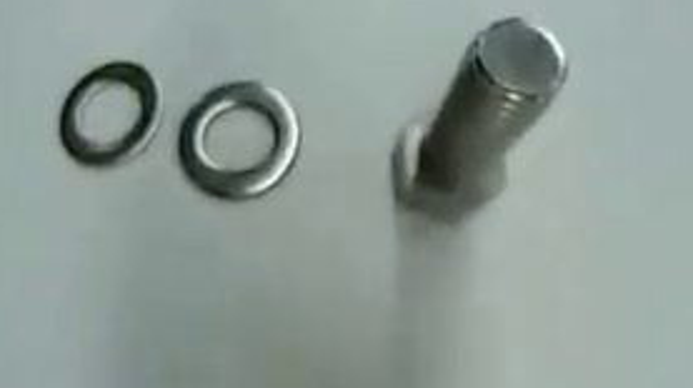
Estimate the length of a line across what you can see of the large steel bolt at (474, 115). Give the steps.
Actual size ≈ 1.8 cm
Opposite edges: (443, 96), (517, 142)
Apparent size = sqrt((517 - 443)^2 + (142 - 96)^2) = 87 px
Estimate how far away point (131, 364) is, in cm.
13.1
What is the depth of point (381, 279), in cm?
14.1
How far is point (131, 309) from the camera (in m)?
0.13
